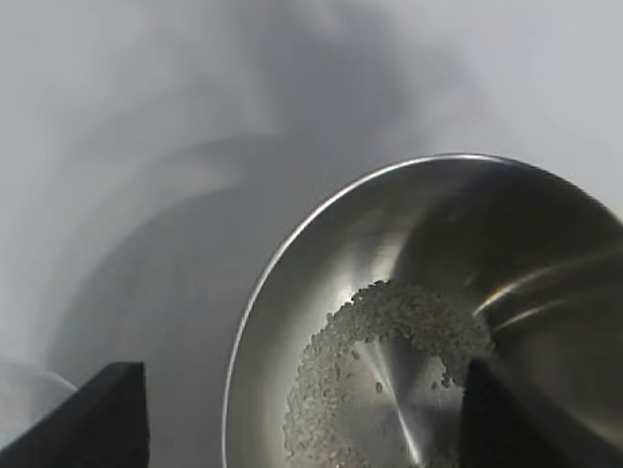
- Give me the difference in range between the spot at pixel (588, 96) and the spot at pixel (65, 465), the first being farther. Use m. Leave out the unit.
= 0.343
- Of the spot at pixel (49, 424) and the spot at pixel (472, 438), which one is farther from the camera?
= spot at pixel (472, 438)
- Estimate the real-world distance between the spot at pixel (65, 465) and the spot at pixel (472, 438). Use m. Leave out the unit.
= 0.065
- With the spot at pixel (164, 401) as zero, what's the depth of the spot at pixel (396, 137) (m)? Leave out the unit.
= 0.063
